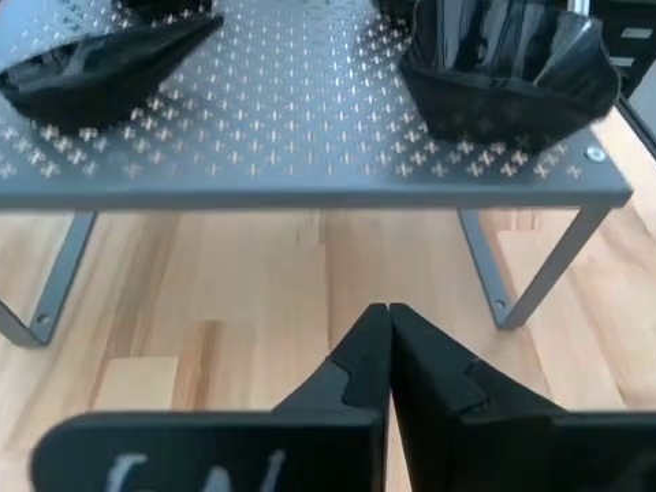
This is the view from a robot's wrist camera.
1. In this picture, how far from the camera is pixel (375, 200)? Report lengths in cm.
~18.9 centimetres
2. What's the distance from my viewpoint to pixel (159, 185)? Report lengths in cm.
~18.1 centimetres
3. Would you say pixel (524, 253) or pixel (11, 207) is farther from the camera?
pixel (524, 253)
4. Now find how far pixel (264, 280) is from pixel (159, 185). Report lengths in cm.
~14.9 centimetres
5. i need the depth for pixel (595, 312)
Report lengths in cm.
~31.3 centimetres
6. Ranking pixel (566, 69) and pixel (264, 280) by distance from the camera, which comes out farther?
pixel (264, 280)
